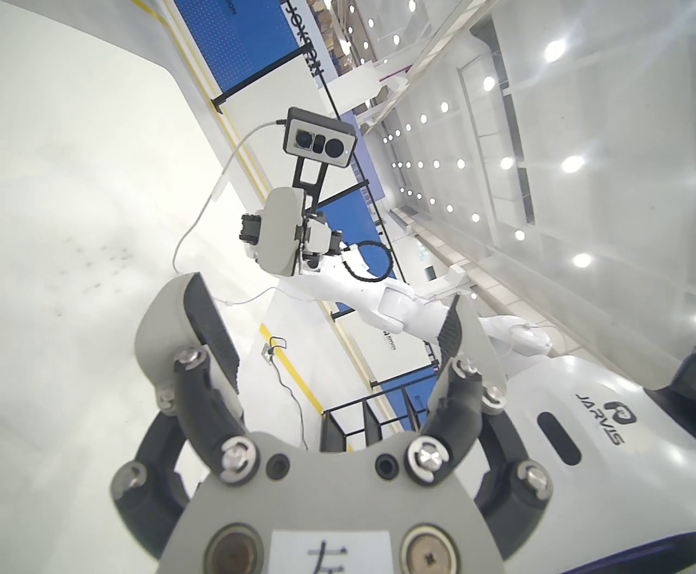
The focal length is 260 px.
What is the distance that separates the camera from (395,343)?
12.743 feet

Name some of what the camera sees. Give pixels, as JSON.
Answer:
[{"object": "thin white cable", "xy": [197, 223]}]

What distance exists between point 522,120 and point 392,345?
4.34 meters

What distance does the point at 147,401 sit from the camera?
11.02 inches

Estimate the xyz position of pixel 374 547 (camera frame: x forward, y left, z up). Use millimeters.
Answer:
(47, -7, -50)

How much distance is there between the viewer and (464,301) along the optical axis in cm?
11.4

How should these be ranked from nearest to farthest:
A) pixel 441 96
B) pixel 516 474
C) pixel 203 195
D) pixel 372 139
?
pixel 516 474 → pixel 203 195 → pixel 441 96 → pixel 372 139

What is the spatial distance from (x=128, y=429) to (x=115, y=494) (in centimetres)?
26.5

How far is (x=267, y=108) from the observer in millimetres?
2487

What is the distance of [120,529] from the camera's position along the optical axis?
208mm

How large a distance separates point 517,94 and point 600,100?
1.33 metres

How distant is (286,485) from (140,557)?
309 millimetres

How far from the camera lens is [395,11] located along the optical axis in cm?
495.5

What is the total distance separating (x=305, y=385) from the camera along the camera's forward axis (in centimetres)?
220.1

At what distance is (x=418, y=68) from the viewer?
5.16 metres

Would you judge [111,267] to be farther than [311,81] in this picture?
No

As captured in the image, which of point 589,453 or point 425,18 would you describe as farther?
point 425,18

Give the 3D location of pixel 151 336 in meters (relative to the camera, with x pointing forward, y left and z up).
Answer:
(0.088, 0.065, -0.017)
